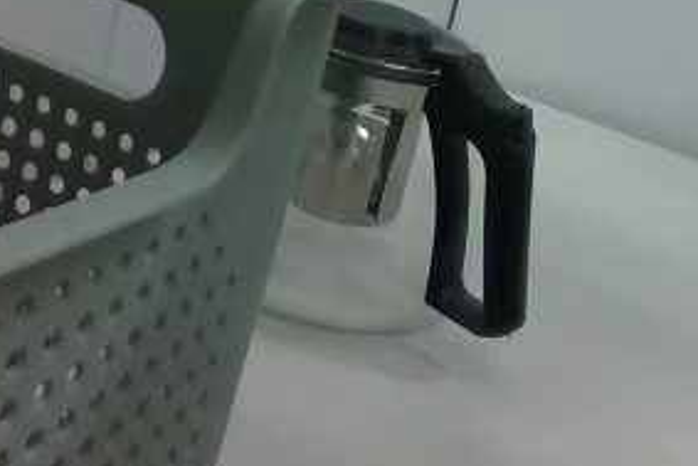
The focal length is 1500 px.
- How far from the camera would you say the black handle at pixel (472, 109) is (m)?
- Approx. 0.563 metres.
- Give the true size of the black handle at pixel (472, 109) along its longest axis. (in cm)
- Approx. 10.8 centimetres.
